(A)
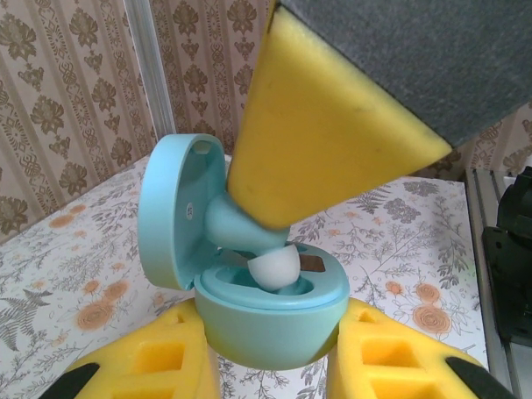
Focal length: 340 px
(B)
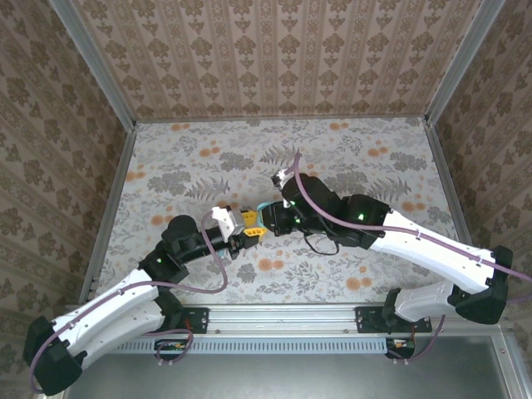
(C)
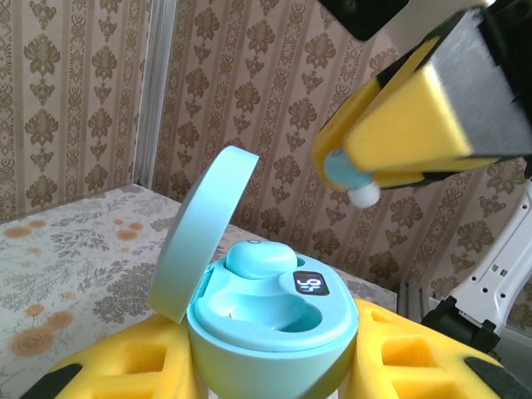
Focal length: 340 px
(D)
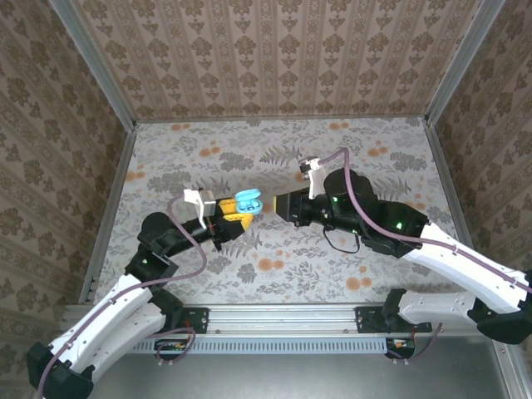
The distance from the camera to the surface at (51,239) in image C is 60.3 cm.
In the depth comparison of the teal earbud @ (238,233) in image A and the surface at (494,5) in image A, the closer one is the surface at (494,5) in image A.
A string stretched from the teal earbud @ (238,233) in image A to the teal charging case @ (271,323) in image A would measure 2.1 cm.
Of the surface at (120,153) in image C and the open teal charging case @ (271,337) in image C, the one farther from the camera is the surface at (120,153) in image C.
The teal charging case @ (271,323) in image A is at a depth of 7.3 cm.
